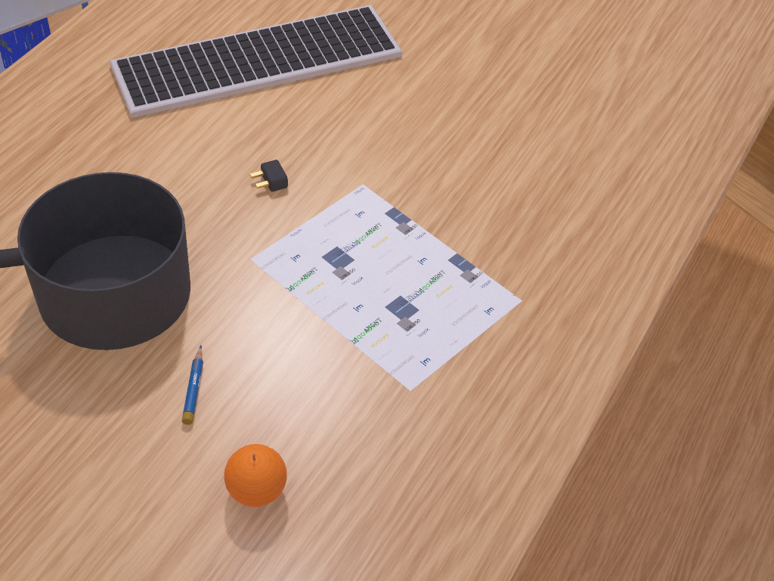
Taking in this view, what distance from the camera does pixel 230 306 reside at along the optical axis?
58.86 inches

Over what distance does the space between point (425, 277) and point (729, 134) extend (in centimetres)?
55.4

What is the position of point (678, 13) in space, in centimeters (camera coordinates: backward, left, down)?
(-194.8, -48.7, -46.1)

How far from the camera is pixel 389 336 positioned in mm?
1473

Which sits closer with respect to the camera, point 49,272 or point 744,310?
point 49,272

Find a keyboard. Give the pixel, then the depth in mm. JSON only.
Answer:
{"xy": [252, 60], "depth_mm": 1797}

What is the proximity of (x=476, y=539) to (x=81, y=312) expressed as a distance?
534mm

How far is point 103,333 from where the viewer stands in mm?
1416

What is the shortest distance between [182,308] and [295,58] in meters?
0.513

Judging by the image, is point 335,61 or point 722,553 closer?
point 335,61

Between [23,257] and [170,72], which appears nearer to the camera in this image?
[23,257]

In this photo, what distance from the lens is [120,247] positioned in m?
1.550

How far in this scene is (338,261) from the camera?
5.096 feet

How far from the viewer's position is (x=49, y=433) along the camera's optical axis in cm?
135.9

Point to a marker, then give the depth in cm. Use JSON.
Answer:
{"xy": [193, 388], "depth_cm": 139.3}

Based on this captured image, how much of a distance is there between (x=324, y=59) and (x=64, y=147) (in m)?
0.417

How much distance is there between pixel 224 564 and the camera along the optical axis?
49.55 inches

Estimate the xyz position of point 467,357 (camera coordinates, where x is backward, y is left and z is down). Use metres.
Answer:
(-1.456, -0.101, 0.084)

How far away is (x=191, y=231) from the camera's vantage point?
1579 millimetres
